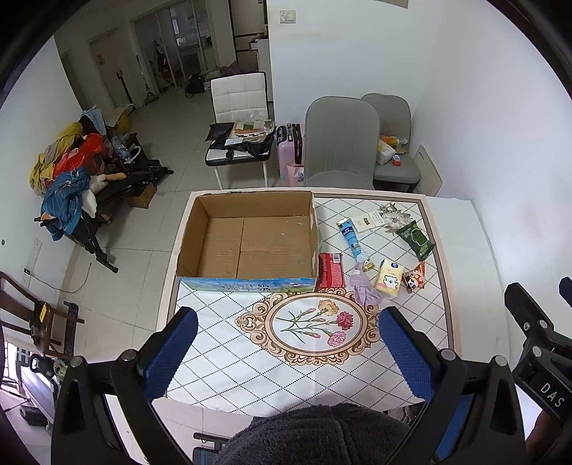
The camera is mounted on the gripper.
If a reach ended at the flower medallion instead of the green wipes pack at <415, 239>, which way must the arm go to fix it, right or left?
Right
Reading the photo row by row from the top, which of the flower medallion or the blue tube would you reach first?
The blue tube
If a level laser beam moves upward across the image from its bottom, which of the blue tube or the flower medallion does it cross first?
The flower medallion
